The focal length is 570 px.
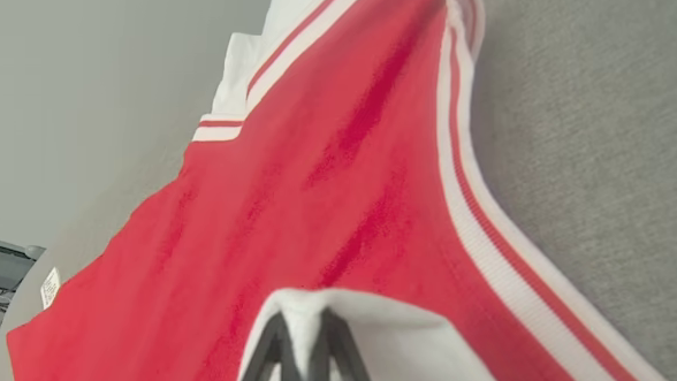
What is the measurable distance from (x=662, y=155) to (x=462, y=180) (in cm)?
5.0

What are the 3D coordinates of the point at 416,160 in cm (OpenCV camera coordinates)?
(2.4, -0.9, 18.5)

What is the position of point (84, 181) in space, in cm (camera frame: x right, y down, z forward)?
(-39.3, -1.5, 86.0)

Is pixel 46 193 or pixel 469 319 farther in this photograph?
pixel 46 193

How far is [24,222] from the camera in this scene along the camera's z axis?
0.94m

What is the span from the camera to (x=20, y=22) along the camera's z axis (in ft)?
2.03

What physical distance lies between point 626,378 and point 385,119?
115mm

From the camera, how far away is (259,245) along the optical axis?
0.23 metres

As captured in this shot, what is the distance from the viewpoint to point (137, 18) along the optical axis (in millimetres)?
633

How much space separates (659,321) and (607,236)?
0.02 metres

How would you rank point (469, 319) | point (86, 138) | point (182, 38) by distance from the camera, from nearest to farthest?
point (469, 319) → point (182, 38) → point (86, 138)

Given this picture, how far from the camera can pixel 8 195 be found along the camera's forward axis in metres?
0.87

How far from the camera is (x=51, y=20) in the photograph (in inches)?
24.48

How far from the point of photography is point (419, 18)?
0.686ft

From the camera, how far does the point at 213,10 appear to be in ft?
2.07

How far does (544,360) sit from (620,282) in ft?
0.08

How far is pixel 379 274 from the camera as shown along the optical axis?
6.91 inches

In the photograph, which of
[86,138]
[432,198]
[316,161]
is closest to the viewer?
[432,198]

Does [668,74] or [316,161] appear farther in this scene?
[316,161]

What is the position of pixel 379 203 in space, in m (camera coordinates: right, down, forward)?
(0.013, 0.004, 0.188)

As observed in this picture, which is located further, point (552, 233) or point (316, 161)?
point (316, 161)

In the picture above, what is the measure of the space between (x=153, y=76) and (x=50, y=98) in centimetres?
14.1

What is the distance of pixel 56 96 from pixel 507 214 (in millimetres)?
690
